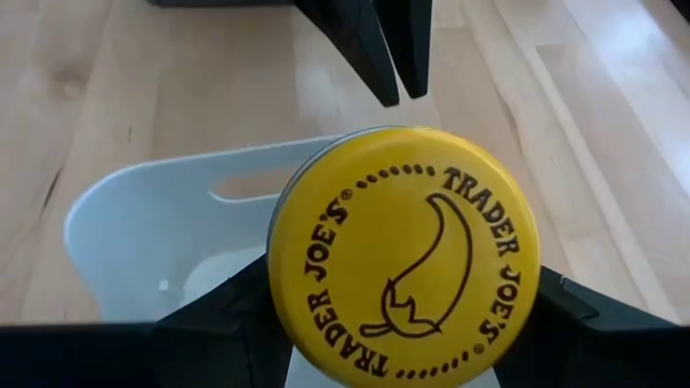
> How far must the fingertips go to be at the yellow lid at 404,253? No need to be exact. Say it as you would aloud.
four centimetres
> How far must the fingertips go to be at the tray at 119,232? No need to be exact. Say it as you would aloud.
nine centimetres
